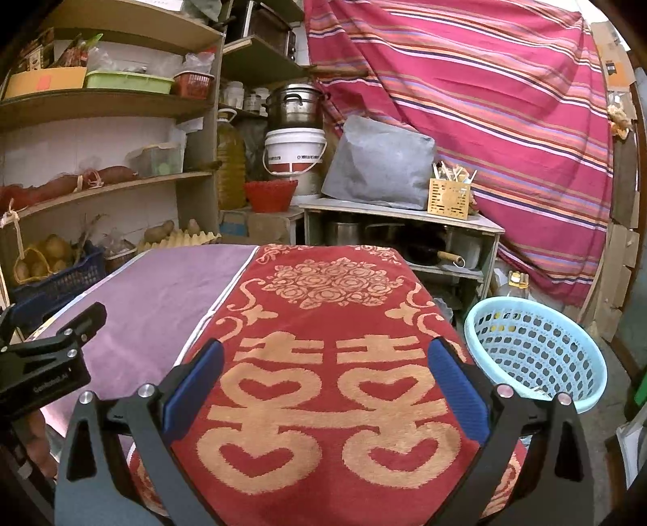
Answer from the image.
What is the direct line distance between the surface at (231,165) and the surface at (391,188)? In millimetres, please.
It comes to 714 mm.

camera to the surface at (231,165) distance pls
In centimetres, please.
I'd say 102.3 cm.

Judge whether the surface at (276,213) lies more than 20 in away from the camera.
yes

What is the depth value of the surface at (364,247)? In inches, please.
Estimated at 23.4 in.

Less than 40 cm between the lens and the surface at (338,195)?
no

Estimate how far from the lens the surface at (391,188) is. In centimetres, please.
It's 89.2 cm away.

